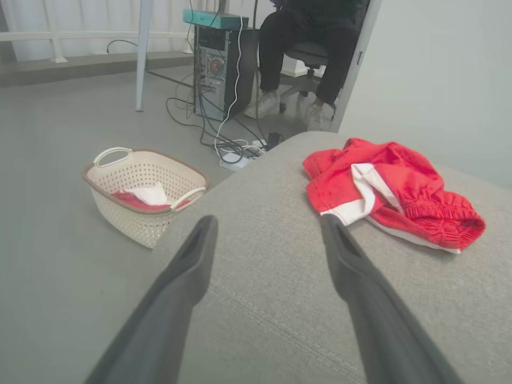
To get the garment at (419, 212) over to the basket at (146, 168), would it have to move closer to the camera or farther from the camera?
farther
What horizontal direction, left or right, takes the basket at (146, 168) to the garment at (419, 212) in this picture?
right
To get the basket at (146, 168) to the computer tower, which way does it have to go in the frame: down or up?
up
